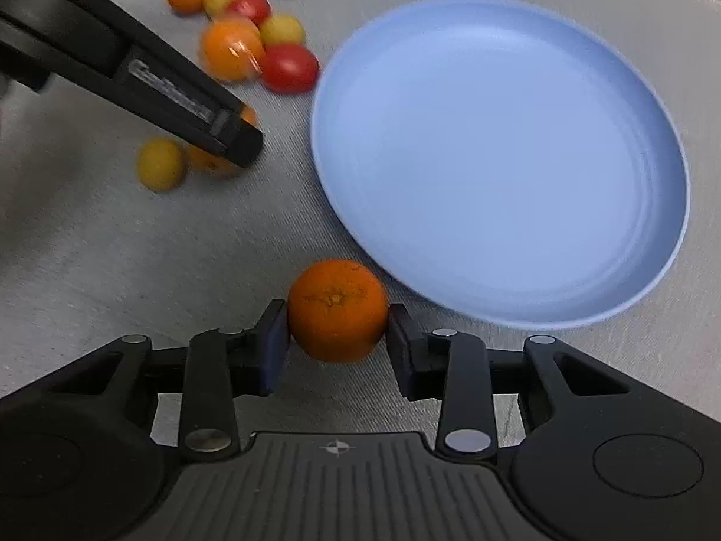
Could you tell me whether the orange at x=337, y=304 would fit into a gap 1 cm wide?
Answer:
No
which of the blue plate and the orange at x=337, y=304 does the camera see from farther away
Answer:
The blue plate
